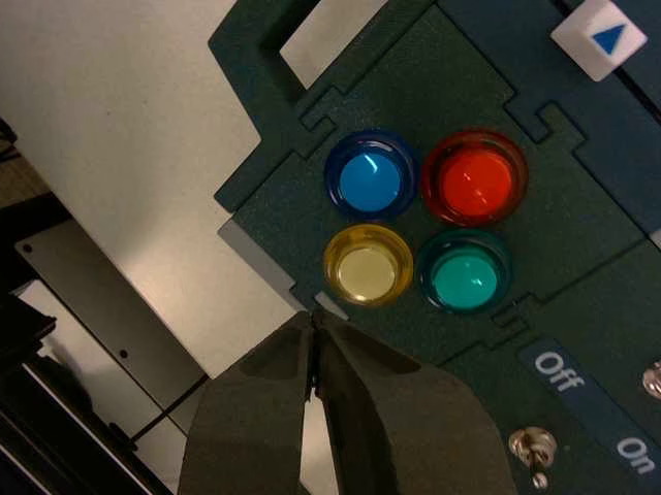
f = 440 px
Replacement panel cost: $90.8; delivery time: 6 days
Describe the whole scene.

A dark gripper reaches in from the bottom of the view toward a dark green panel made of interlocking pieces. The panel holds four round, cup-like buttons in blue, red, yellow and green, along with metal toggle switches near the labels "Off" and "On" and a white piece with a blue triangle. A pale surface lies beside the panel.

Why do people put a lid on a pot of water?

A lid traps heat so the water boils faster.

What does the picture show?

It shows a gripper above a dark panel with four colored round buttons and metal toggle switches.

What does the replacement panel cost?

$90.8

Determine whether the surface at <174, 426> or the surface at <557, 33> is closer to the camera. Answer in a sentence.

In the comparison between the surface at <174, 426> and the surface at <557, 33>, the closer to the camera is the surface at <557, 33>.

